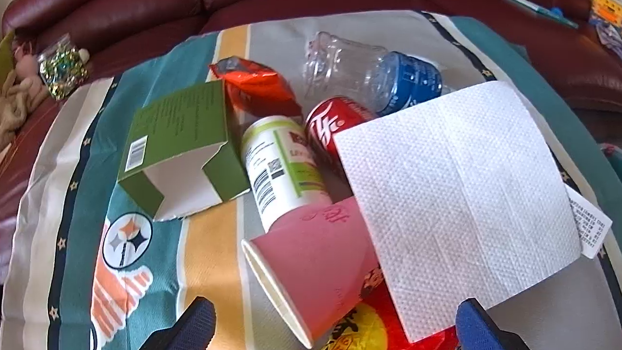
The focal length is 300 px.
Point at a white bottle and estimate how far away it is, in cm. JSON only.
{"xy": [279, 166], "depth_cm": 19.4}
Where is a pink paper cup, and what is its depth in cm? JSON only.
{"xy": [313, 263], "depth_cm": 14.6}
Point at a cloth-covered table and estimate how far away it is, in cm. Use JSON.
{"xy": [149, 274], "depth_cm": 20.5}
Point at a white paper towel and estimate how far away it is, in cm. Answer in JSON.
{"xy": [454, 205], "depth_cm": 16.4}
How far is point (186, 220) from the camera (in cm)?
23.3
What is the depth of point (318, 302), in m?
0.14
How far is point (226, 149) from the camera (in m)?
0.20
